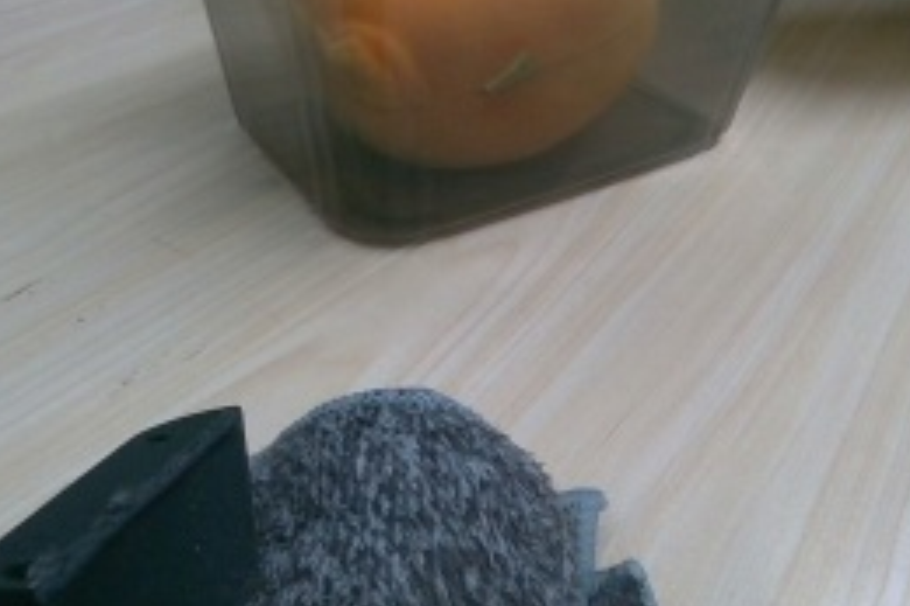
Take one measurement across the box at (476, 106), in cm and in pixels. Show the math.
True size ≈ 20.5 cm
Edges: (236, 106), (733, 106)
Size in pixels = 733 - 236 = 497 px
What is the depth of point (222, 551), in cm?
8.4
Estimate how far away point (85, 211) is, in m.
0.273
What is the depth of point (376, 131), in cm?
24.0
